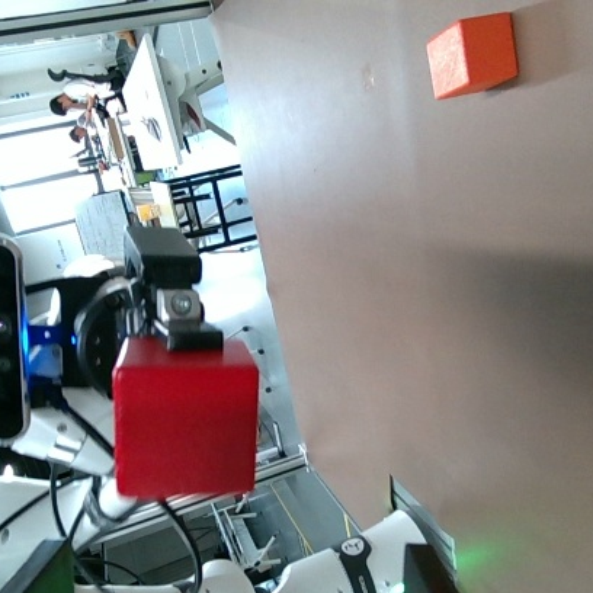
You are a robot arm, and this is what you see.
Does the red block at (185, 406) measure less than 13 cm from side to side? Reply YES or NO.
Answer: YES.
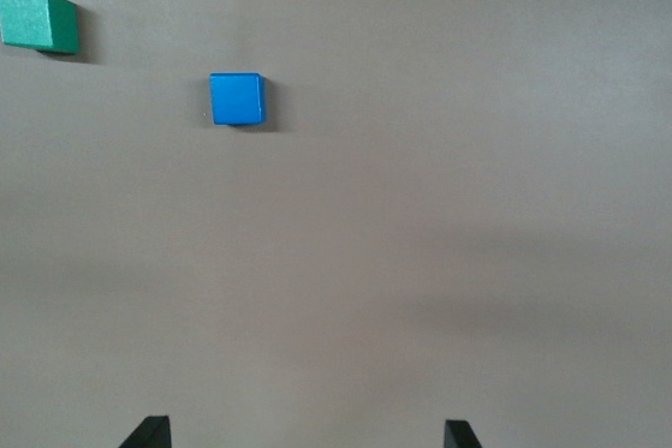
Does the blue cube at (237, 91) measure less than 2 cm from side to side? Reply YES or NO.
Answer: NO.
